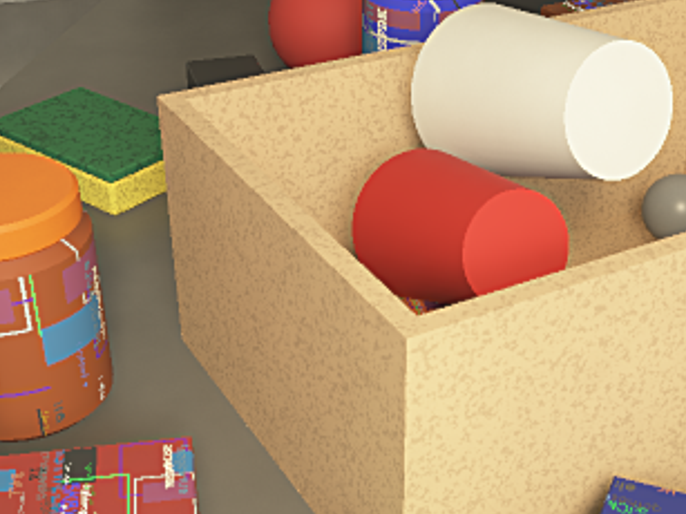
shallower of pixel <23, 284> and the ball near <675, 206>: pixel <23, 284>
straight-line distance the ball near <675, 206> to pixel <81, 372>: 11.9 inches
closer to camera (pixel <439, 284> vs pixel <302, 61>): pixel <439, 284>
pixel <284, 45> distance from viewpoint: 31.4 inches
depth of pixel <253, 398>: 19.6 inches
